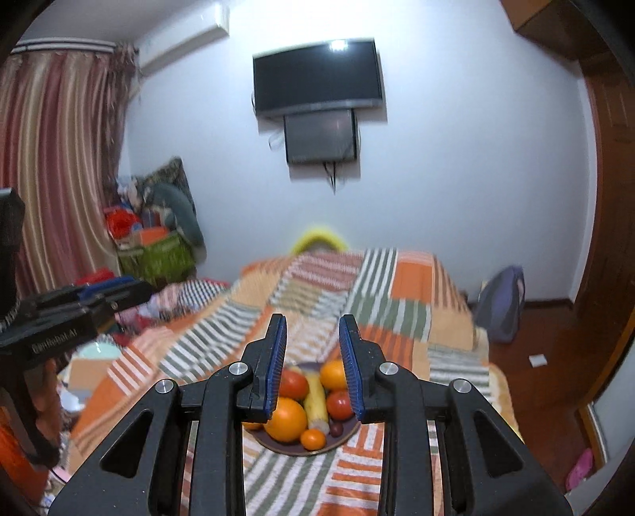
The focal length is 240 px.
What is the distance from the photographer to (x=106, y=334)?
761 millimetres

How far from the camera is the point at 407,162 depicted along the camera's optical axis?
47.65 inches

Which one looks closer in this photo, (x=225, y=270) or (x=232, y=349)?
(x=232, y=349)

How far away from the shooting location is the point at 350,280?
2.265 ft

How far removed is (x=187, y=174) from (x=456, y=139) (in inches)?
70.03

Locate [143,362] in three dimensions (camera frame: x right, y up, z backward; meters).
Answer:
(-0.363, -0.215, -0.413)

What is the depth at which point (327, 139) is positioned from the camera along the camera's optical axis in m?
1.199

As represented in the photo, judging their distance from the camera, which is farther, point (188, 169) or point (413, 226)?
point (188, 169)

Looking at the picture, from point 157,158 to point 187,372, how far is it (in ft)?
6.042

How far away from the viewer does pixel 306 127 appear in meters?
1.195

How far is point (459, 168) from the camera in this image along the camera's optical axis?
44.71 inches

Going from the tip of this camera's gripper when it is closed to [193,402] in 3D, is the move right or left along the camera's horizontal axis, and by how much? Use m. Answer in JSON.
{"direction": "left", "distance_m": 0.040}

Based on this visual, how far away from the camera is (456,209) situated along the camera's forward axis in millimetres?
1227

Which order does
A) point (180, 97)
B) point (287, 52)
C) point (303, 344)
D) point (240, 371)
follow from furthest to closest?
point (180, 97) → point (287, 52) → point (303, 344) → point (240, 371)

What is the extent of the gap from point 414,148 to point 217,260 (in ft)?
5.039

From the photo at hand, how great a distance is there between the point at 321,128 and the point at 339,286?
940 millimetres

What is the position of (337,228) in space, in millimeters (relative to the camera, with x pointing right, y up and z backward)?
(162, 209, -1458)

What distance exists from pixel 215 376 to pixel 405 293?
615 millimetres

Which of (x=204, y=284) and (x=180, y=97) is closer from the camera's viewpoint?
(x=204, y=284)

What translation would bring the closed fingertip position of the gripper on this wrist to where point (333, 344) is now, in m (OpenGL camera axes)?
(0.049, -0.134, -0.368)

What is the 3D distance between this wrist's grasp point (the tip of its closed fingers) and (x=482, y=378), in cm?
42.1

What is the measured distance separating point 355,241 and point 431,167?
0.640m

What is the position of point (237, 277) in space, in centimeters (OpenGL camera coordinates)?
(-53.9, -10.3, -176.6)

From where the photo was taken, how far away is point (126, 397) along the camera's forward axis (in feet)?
1.103

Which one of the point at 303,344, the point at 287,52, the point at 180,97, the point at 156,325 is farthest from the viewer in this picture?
the point at 180,97

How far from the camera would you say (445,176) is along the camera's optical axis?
1.176 m

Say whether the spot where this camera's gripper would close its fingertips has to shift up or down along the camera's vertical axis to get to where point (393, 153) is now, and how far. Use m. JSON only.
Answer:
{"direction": "up", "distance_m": 0.643}
